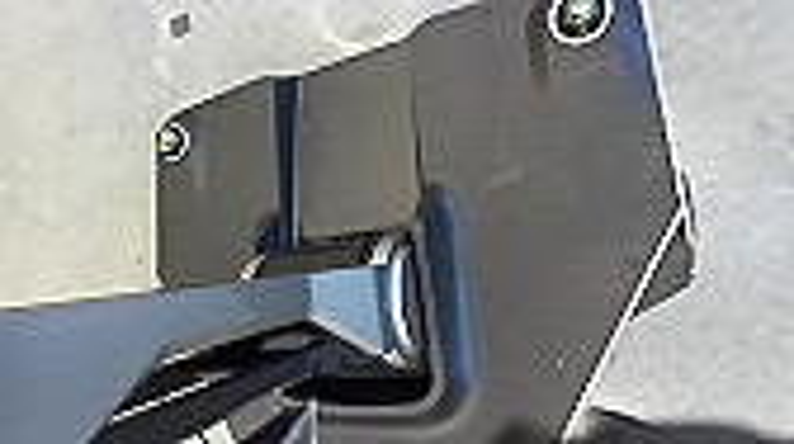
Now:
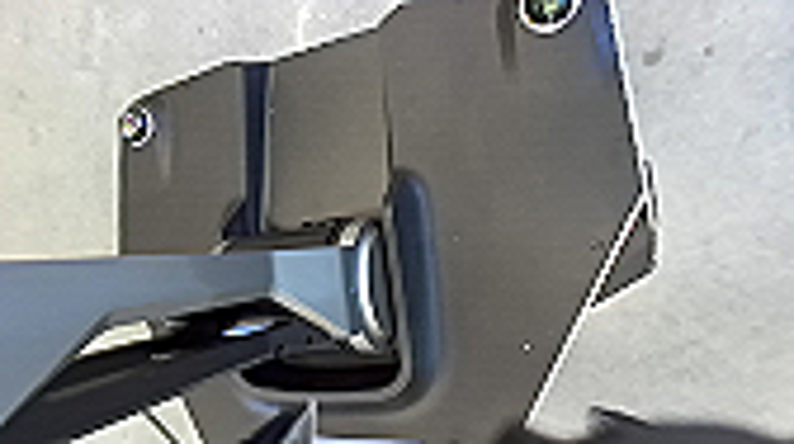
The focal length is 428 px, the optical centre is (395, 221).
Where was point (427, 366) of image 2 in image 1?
[460, 379]
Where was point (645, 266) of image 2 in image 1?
[682, 280]
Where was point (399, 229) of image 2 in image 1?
[431, 246]
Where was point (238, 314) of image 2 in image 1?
[276, 333]
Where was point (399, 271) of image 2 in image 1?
[431, 287]
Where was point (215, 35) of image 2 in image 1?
[243, 47]
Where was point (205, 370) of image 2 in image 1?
[248, 394]
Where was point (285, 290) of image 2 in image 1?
[322, 312]
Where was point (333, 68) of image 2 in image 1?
[361, 82]
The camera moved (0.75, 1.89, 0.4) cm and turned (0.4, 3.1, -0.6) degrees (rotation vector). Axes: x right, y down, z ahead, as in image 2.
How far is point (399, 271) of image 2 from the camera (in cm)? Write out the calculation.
In image 1: (431, 287)
Lens distortion: small
Without the rotation = (431, 287) rotated by (-0.4, -3.1, 0.6) degrees = (407, 290)
Parallax in y = 290 - 271 = 19 px
Pixels from centre = 290 - 221 = 69 px
Depth = (focal length * move down - pixels from centre * move ahead) / parallax = (428 * 1.89 - 69 * 0.4) / 19 = (808.92 - 27.6) / 19 = 781.32 / 19 = 41.1 cm
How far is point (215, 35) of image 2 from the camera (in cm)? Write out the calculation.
In image 1: (243, 47)
Lens distortion: small
Without the rotation = (243, 47) rotated by (-0.4, -3.1, 0.6) degrees = (219, 45)
Parallax in y = 45 - 35 = 10 px
Pixels from centre = 45 - 221 = -176 px
Depth = (focal length * move down - pixels from centre * move ahead) / parallax = (428 * 1.89 - (-176) * 0.4) / 10 = (808.92 - (-70.4)) / 10 = 879.32 / 10 = 87.9 cm
